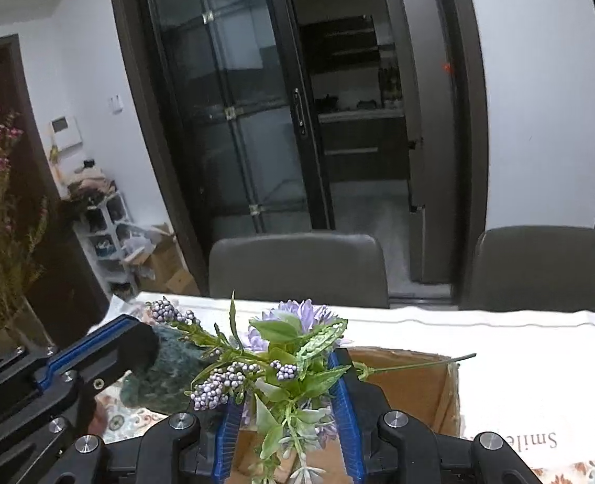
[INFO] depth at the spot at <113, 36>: 122.5 cm
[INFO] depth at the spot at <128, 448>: 6.3 cm
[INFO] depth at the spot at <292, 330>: 11.9 cm
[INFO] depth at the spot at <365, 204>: 290.8 cm
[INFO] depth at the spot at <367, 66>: 303.0 cm
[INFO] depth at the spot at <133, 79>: 133.7 cm
